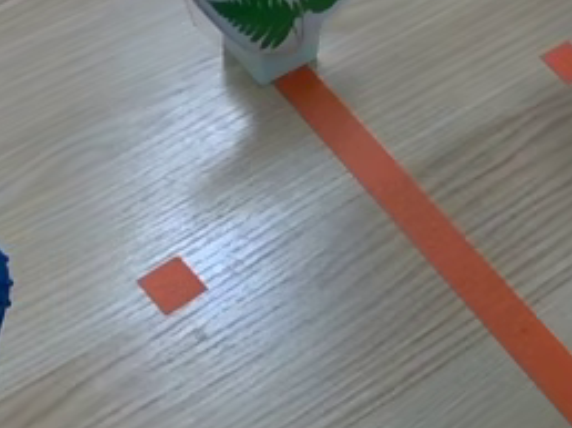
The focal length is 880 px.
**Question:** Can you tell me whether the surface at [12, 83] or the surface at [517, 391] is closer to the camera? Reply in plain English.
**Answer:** The surface at [517, 391] is closer to the camera.

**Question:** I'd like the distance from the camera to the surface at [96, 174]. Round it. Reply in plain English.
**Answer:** I'd estimate 37 centimetres.

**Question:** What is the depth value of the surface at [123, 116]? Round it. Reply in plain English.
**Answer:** Approximately 39 centimetres.

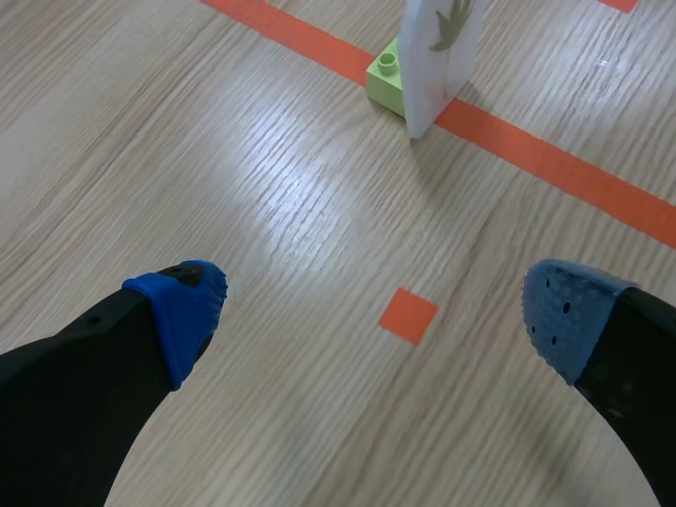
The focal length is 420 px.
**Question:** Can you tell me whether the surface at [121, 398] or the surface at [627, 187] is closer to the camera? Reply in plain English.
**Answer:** The surface at [121, 398] is closer to the camera.

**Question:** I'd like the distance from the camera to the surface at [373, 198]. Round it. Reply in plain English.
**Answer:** I'd estimate 21 centimetres.

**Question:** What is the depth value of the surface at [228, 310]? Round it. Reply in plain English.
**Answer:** Approximately 20 centimetres.

